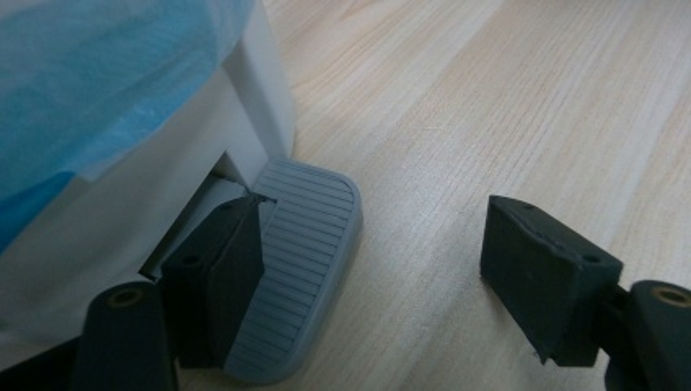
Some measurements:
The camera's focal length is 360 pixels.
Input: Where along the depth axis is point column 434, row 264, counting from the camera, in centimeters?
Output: 11 centimeters.
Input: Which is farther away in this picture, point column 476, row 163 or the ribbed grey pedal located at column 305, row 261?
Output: Point column 476, row 163.
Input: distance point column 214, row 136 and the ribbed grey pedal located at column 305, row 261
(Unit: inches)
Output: 2 inches.
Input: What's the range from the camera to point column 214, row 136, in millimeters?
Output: 98 millimeters.
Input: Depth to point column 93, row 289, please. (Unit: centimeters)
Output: 7 centimeters.
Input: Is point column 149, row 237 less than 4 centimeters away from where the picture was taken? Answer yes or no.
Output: No.
